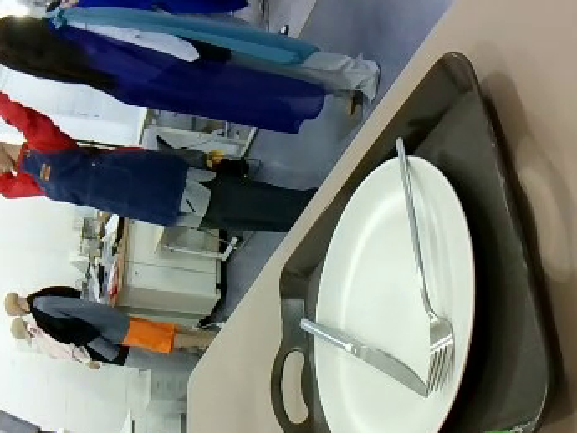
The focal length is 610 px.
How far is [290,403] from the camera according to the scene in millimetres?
710

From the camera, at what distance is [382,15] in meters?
2.563

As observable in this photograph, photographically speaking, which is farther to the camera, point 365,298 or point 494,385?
point 365,298

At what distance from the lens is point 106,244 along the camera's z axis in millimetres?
4690

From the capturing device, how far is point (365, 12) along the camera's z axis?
2748 millimetres

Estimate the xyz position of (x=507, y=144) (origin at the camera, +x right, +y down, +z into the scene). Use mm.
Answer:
(151, -53, 403)

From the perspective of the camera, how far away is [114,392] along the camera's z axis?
4.403m

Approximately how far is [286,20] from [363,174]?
11.997ft

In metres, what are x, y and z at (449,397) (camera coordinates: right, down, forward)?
(0.105, 0.117, 0.374)

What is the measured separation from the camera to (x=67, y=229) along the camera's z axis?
4.729m

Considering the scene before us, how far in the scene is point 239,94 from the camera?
224.9 cm

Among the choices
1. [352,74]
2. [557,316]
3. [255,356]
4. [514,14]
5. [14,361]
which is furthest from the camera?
[14,361]

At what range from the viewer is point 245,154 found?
3843 mm

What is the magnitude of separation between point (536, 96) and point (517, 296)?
0.447 feet

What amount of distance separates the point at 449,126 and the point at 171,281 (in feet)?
14.581

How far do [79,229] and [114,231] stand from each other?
0.317 meters

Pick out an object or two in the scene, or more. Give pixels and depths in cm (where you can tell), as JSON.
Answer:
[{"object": "plate", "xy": [383, 331], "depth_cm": 49.9}, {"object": "tray", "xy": [519, 281]}]

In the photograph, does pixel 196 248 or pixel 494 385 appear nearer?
pixel 494 385
